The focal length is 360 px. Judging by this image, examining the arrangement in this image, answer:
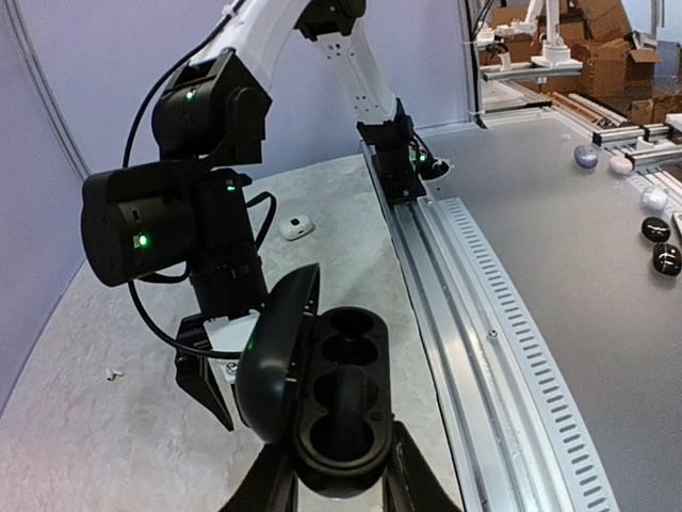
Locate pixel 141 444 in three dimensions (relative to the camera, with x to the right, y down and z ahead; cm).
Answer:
(-23.1, 22.6, 34.2)

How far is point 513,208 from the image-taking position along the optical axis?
1.719 feet

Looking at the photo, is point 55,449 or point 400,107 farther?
point 400,107

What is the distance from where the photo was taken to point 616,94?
9.172ft

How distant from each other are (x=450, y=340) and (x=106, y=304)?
58.5 centimetres

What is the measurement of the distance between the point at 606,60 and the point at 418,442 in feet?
13.293

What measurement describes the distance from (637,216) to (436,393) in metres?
0.436

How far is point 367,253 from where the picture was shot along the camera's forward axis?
1.708ft

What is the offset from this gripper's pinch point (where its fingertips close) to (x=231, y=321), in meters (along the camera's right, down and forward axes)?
(-0.077, -0.002, 0.158)

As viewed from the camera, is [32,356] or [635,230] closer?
[635,230]

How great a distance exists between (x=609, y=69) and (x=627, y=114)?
64.1cm

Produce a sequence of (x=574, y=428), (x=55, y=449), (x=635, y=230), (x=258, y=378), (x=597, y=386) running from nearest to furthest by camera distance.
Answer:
(x=258, y=378) → (x=574, y=428) → (x=597, y=386) → (x=55, y=449) → (x=635, y=230)

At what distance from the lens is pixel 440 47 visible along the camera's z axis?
0.708 meters

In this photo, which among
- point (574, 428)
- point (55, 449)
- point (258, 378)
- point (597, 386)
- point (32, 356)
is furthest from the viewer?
point (32, 356)

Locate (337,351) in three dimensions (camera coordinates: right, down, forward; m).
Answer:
(0.000, 0.031, 0.108)

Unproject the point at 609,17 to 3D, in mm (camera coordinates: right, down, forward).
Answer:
(2860, -2467, 2527)

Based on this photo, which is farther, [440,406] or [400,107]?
[400,107]

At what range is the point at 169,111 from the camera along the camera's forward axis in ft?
0.750

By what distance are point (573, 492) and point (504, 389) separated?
0.407ft

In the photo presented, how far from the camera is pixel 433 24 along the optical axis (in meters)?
0.674

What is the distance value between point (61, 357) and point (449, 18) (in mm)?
1024

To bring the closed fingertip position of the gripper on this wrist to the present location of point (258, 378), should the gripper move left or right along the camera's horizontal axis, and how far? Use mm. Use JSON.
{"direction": "left", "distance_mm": 17}

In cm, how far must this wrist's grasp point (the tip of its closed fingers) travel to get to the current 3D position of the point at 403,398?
26.7

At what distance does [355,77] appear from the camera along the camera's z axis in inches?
18.23

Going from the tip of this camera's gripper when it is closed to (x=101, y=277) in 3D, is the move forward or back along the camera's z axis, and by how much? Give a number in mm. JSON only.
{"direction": "forward", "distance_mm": 101}

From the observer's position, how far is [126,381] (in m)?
0.423

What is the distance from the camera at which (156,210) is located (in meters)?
0.196
